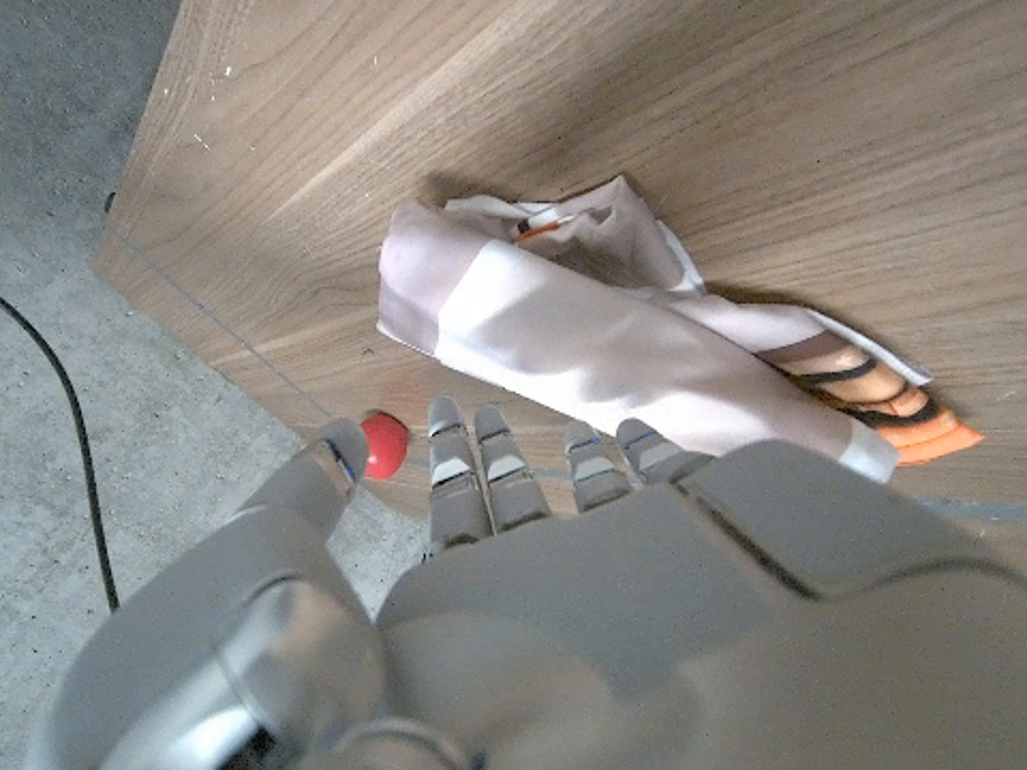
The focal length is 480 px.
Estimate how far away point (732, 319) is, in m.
0.25
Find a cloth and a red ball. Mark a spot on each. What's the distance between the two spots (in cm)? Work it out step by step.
Cloth: at (546, 291), depth ≈ 25.0 cm
Red ball: at (386, 430), depth ≈ 62.1 cm
Offset across the image ≈ 16.4 cm
Depth offset = 62.1 - 25.0 = 37.1 cm
Distance = √(offset across the image² + depth offset²) = √(16.4² + 37.1²) = 40.6 cm
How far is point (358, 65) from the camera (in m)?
0.26
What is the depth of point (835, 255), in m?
0.22
